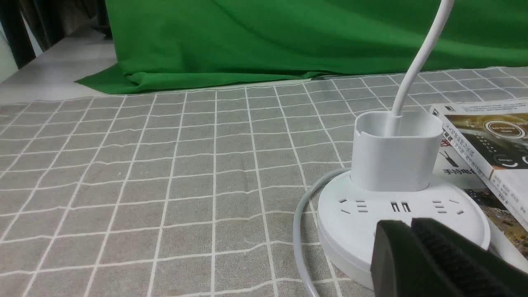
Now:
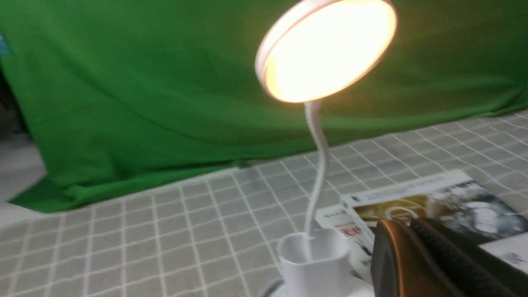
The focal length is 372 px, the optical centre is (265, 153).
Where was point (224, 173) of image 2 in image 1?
[294, 82]
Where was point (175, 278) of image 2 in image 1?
[229, 159]
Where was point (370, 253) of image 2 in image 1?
[461, 165]
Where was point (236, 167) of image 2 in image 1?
[308, 79]
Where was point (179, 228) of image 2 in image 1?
[239, 120]
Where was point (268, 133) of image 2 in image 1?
[350, 44]
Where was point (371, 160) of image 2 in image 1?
[469, 87]
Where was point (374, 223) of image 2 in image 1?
[470, 131]
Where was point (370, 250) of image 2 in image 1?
[461, 162]
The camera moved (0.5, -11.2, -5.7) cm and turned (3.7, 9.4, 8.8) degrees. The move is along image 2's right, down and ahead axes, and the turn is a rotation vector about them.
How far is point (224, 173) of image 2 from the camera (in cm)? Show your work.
Match in image 1: (294, 82)
Lens distortion: small
With the camera's turn undone = (294, 82) rotated by (-3.7, -9.4, -8.8) degrees = (224, 108)
Disparity in y = 108 - 173 = -65 px
Pixels from centre = 108 - 153 = -45 px
Depth = (focal length * move down - pixels from centre * move ahead) / disparity = (372 * (-11.2) - (-45) * (-5.7)) / (-65) = (-4166.4 - 256.5) / (-65) = -4422.9 / (-65) = 68.0 cm
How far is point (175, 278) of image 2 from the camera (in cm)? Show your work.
Match in image 1: (229, 159)
Lens distortion: small
With the camera's turn undone = (229, 159) rotated by (-3.7, -9.4, -8.8) degrees = (169, 194)
Disparity in y = 194 - 278 = -84 px
Pixels from centre = 194 - 153 = 41 px
Depth = (focal length * move down - pixels from centre * move ahead) / disparity = (372 * (-11.2) - 41 * (-5.7)) / (-84) = (-4166.4 - (-233.7)) / (-84) = -3932.7 / (-84) = 46.8 cm
